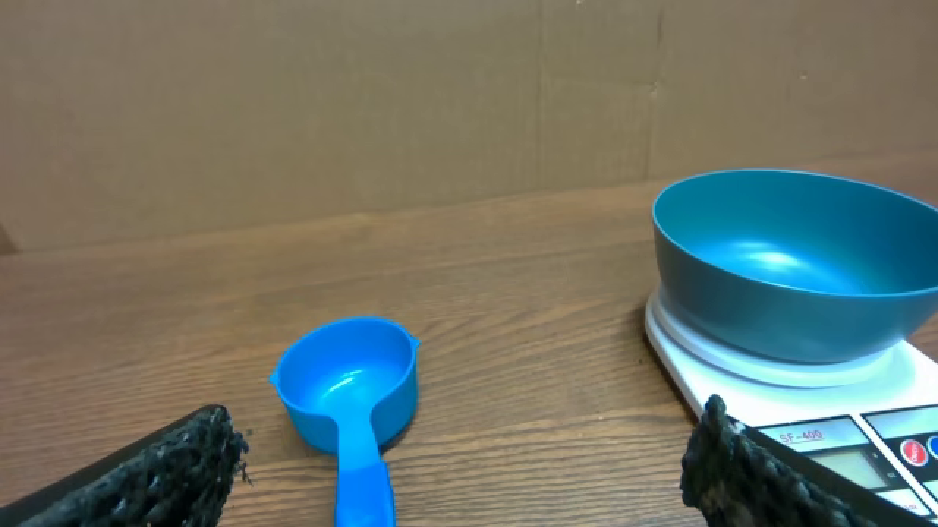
The small blue plastic scoop lies ahead of the gripper tips, along the gripper axis, by 7 inches.
Distance from the claw tips to the blue bowl at 796,251 is estimated at 14 inches.
The white scale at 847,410 lies ahead of the gripper tips, along the gripper axis, by 5 inches.
